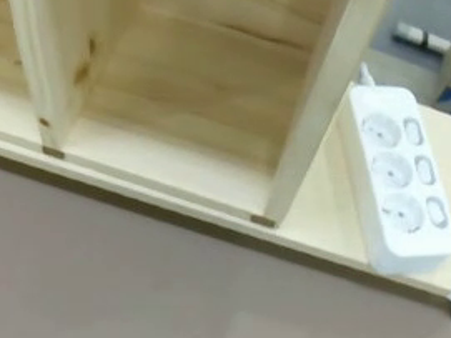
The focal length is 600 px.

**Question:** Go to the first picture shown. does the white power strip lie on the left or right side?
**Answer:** right

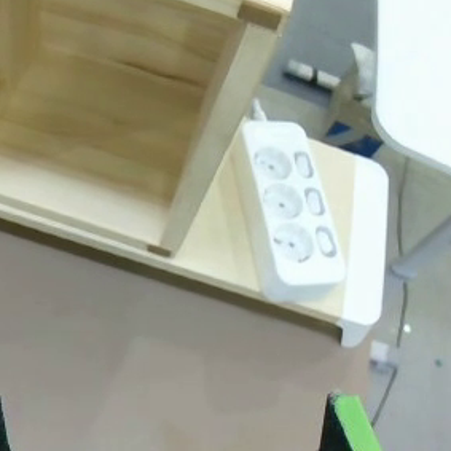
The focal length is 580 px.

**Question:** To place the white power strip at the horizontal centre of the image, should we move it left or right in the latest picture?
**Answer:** left

